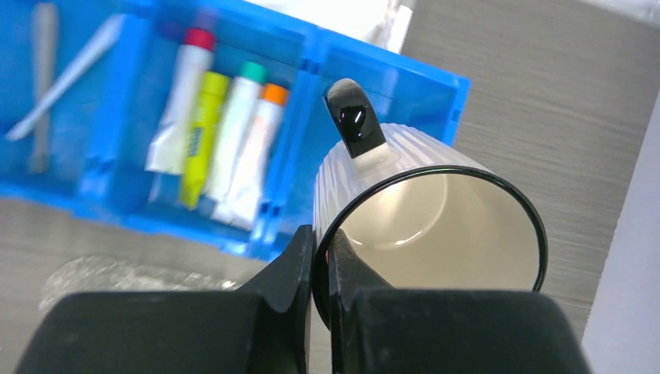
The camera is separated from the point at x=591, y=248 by 20 in.
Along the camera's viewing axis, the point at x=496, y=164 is 18 in out.
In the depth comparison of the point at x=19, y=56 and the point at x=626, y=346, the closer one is the point at x=19, y=56.
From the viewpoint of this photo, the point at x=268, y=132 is 15 in away.
